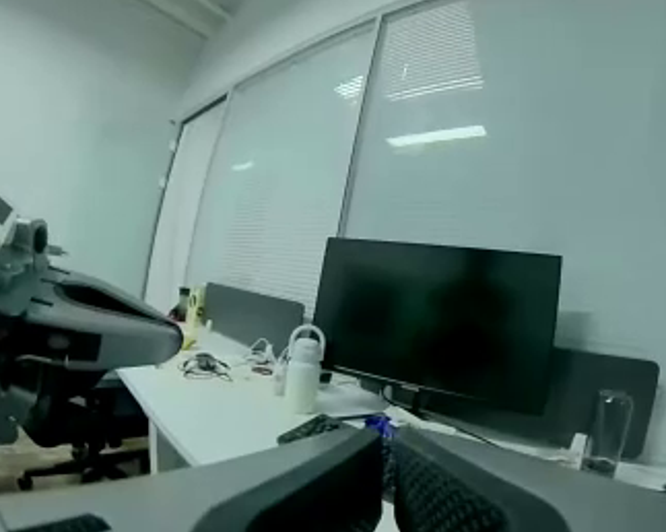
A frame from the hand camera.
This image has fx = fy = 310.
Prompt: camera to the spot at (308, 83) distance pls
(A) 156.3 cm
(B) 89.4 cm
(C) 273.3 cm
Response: (A) 156.3 cm

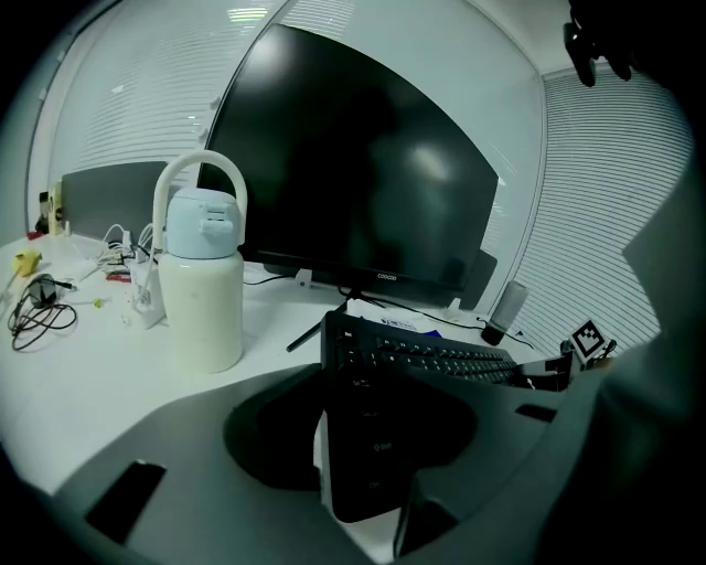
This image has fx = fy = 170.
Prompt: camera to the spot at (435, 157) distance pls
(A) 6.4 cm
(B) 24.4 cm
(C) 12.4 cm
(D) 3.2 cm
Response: (B) 24.4 cm

